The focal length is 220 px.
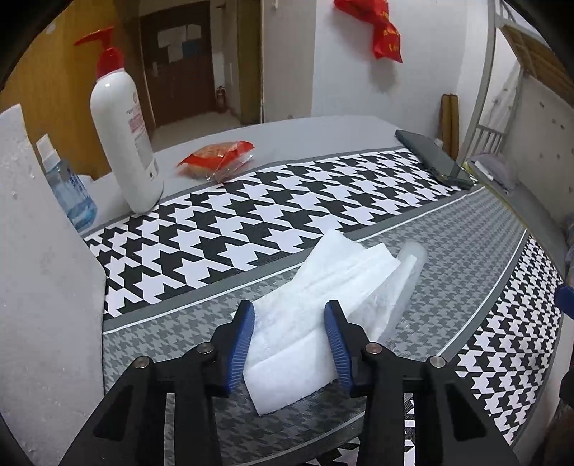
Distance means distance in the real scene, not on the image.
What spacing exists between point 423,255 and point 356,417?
0.131 meters

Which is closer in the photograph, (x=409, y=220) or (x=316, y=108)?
(x=409, y=220)

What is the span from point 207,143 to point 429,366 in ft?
1.145

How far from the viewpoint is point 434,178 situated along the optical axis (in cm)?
24.4

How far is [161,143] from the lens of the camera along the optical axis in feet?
7.104

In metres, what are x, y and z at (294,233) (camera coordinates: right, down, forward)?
(0.005, -0.013, 0.171)

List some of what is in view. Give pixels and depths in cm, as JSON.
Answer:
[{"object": "houndstooth tablecloth", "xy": [251, 222], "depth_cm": 17.9}, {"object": "folded white cloth", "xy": [319, 308], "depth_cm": 12.3}, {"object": "pump bottle", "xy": [124, 132], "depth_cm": 12.6}]

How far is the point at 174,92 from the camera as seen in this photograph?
7.802 feet

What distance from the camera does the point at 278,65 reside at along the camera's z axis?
113.8 cm

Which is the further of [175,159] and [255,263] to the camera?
[175,159]

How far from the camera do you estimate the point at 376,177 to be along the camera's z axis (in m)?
0.228

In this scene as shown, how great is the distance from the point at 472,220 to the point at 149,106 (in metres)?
3.791

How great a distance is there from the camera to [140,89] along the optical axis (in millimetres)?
1806

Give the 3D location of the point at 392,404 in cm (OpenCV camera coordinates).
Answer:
(3.1, 4.6, 4.8)

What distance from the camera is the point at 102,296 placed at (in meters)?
0.123

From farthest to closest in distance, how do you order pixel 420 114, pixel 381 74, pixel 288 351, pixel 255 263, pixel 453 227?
pixel 420 114, pixel 381 74, pixel 453 227, pixel 255 263, pixel 288 351

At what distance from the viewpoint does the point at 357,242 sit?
6.51 inches

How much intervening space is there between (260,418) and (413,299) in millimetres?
121
